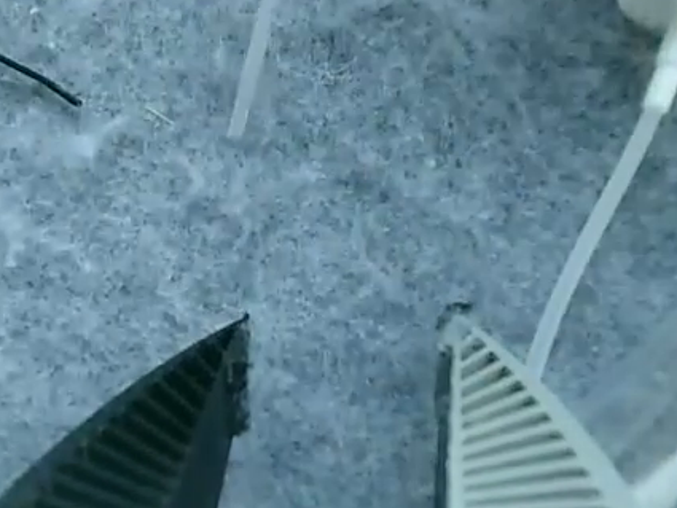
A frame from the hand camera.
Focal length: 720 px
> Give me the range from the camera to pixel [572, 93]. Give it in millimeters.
135 millimeters
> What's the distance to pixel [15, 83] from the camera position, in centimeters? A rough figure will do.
14 centimeters
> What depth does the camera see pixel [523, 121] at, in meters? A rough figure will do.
0.13 meters
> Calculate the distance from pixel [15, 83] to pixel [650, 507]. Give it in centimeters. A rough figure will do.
14 centimeters
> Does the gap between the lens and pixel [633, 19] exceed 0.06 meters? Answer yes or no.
yes
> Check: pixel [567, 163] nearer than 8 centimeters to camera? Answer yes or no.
no
